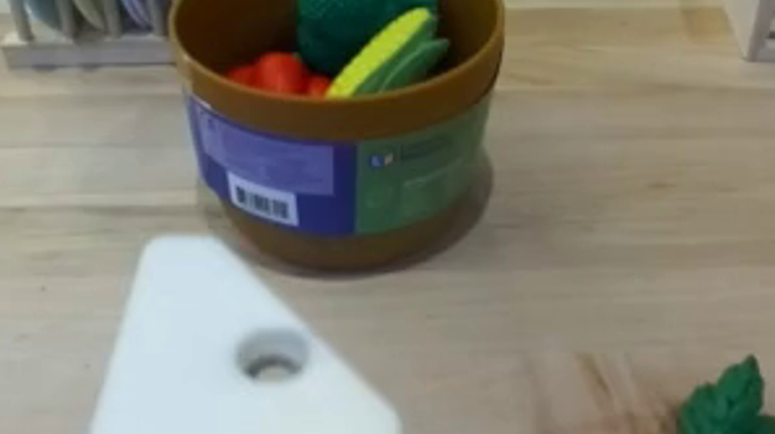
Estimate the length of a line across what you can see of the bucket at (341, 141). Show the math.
True size ≈ 12.2 cm
Edges: (185, 105), (490, 105)
Size in the image = 490 - 185 = 305 px
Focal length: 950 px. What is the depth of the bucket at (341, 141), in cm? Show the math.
Depth = focal length * true size / size in the image = 950 * 12.2 / 305 = 38.0 cm
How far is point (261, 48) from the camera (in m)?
0.456
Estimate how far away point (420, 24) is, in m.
0.396
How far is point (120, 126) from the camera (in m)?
0.495
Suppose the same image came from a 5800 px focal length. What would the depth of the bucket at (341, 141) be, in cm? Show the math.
Depth = focal length * true size / size in the image = 5800 * 12.2 / 305 = 232.0 cm
